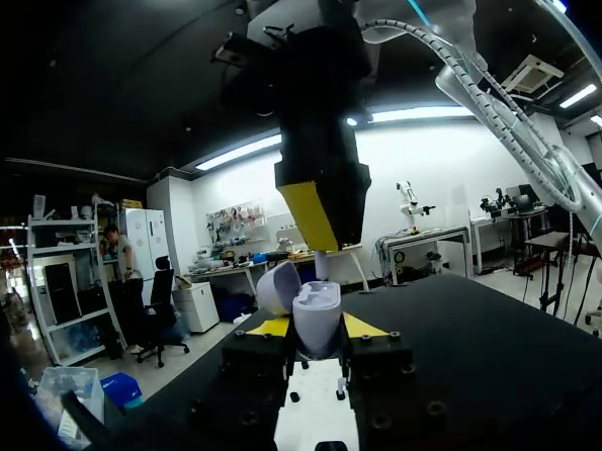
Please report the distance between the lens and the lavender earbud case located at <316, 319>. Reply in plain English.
The depth of the lavender earbud case located at <316, 319> is 0.093 m.
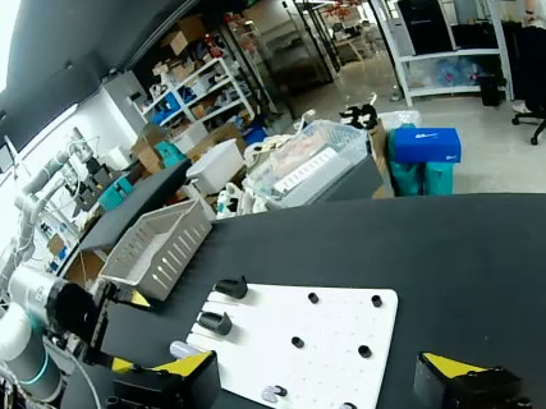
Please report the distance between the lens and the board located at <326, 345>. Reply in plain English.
The depth of the board located at <326, 345> is 0.254 m.
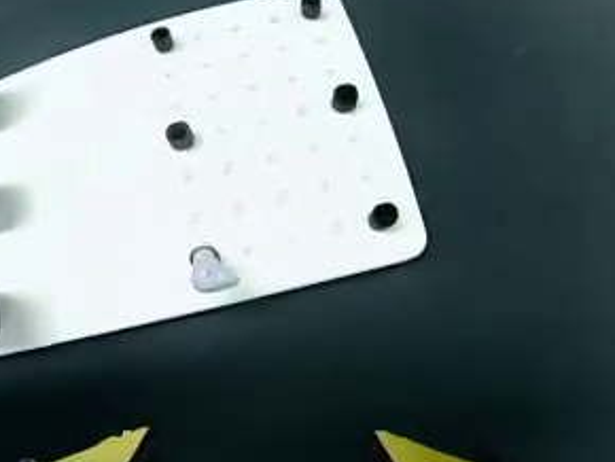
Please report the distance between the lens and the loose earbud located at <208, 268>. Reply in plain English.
The depth of the loose earbud located at <208, 268> is 0.161 m.
